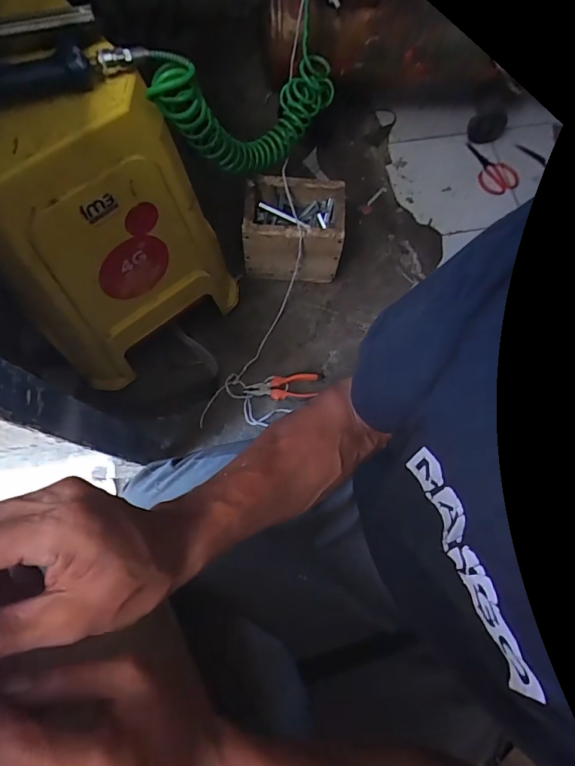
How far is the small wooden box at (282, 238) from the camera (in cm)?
93.3
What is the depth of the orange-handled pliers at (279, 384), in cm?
89.7
